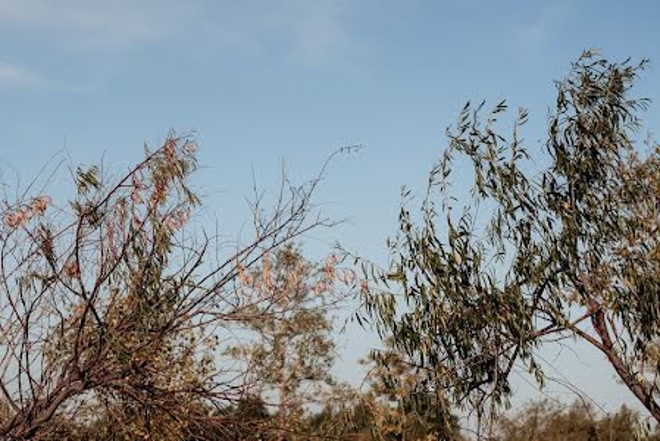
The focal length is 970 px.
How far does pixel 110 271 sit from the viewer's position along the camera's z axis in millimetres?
7877

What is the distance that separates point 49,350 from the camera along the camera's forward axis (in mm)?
7921

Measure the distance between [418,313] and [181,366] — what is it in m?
2.27

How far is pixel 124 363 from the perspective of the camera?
7894 mm

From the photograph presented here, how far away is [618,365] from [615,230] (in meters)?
1.26

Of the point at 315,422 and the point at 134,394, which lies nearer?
the point at 134,394

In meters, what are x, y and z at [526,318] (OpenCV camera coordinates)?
(1.78, 0.89, 8.91)

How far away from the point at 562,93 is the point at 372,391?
3416 mm

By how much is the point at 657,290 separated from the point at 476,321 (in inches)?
62.7

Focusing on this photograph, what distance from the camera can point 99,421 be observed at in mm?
8812

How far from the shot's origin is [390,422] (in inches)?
349

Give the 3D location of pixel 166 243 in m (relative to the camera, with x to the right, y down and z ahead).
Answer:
(-1.39, 0.20, 8.21)

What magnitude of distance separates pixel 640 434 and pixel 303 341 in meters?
4.07

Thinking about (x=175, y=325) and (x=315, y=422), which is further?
(x=315, y=422)

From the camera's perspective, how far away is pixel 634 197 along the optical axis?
9462mm

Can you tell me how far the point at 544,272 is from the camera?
9005 mm

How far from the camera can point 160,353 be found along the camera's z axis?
828cm

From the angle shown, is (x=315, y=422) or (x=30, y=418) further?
(x=315, y=422)

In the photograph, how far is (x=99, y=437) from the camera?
8.80 metres

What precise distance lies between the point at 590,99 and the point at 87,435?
18.7ft

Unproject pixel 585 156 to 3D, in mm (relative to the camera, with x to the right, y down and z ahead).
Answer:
(2420, -605, 9374)
